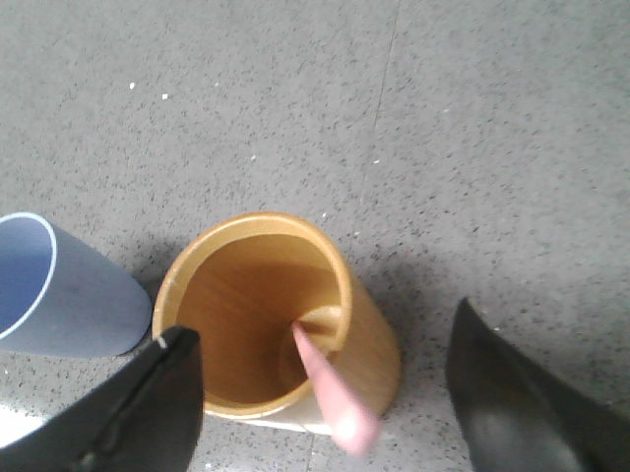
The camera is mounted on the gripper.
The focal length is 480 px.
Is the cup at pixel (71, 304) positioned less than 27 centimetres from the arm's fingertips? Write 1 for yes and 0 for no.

1

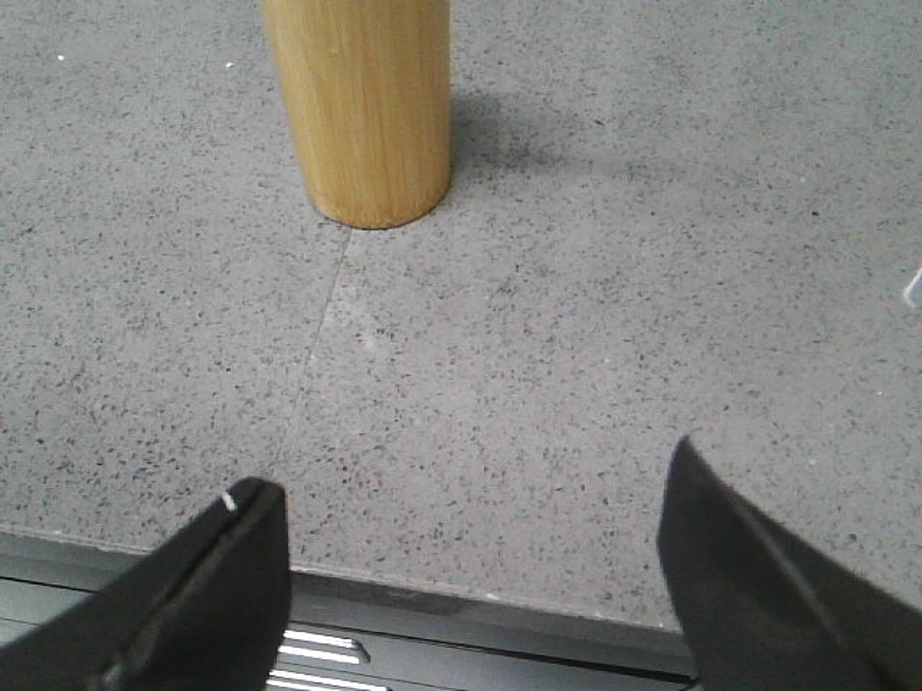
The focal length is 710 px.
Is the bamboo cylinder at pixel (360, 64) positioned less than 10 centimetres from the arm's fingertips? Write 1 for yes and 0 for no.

0

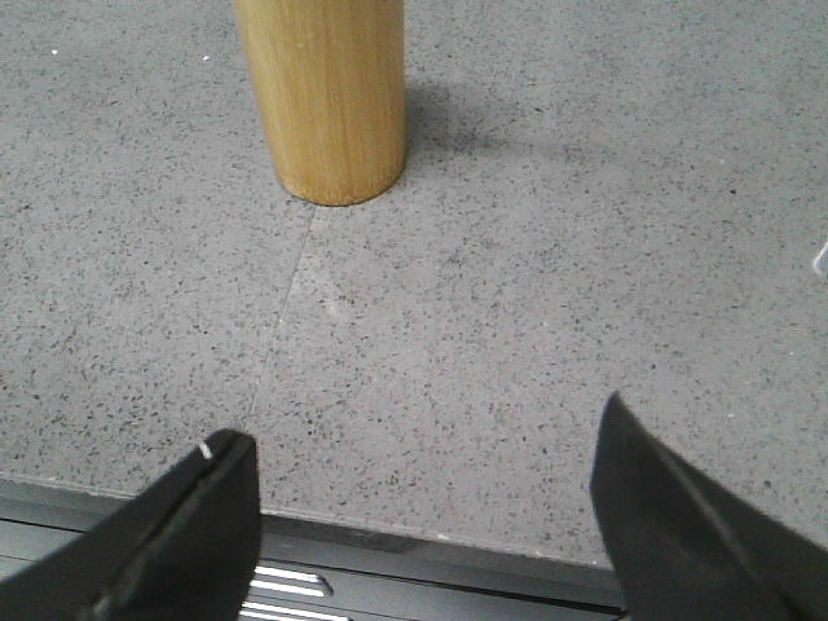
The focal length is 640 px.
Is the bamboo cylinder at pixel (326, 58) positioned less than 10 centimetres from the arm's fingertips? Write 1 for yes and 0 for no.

0

